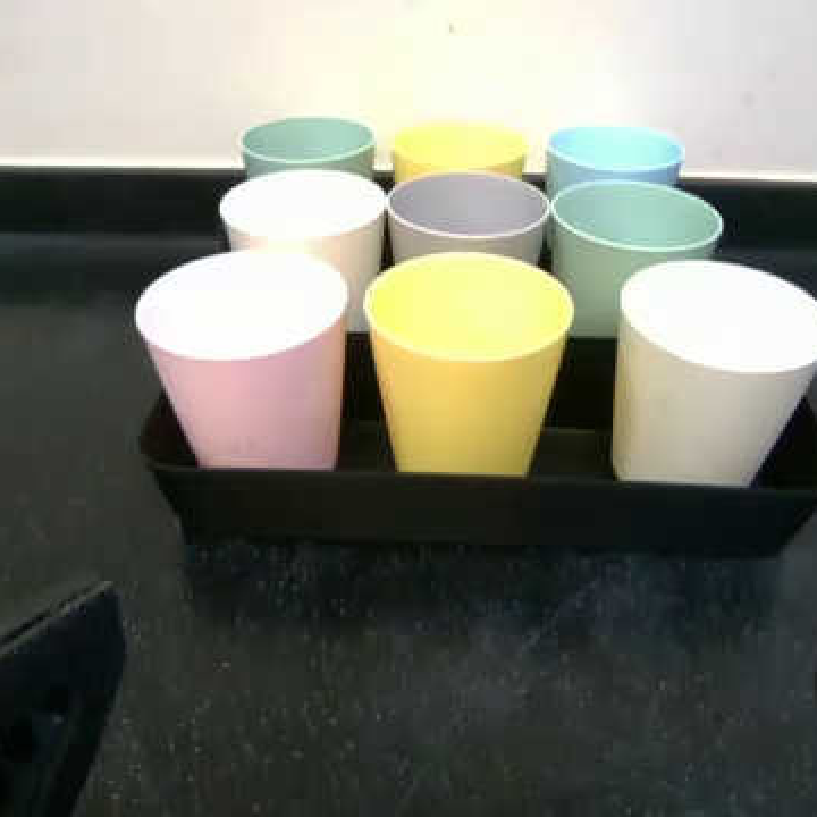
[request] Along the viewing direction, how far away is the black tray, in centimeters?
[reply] 26.8 centimetres
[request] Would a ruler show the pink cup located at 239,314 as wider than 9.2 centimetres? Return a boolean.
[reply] false
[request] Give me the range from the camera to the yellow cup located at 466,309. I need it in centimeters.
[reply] 30.2 centimetres
